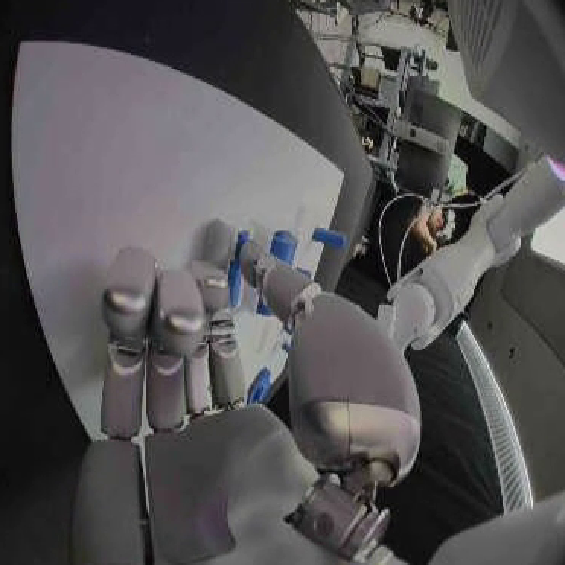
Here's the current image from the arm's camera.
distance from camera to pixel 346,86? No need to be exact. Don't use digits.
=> One hundred three centimetres.
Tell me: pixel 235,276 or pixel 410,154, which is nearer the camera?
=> Pixel 235,276.
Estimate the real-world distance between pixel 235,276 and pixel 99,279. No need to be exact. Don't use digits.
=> Nine centimetres.
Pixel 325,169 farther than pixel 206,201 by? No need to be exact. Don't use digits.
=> Fourteen centimetres.
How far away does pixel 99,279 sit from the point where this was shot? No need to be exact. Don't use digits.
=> Seven centimetres.
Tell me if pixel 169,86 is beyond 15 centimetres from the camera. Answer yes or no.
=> No.
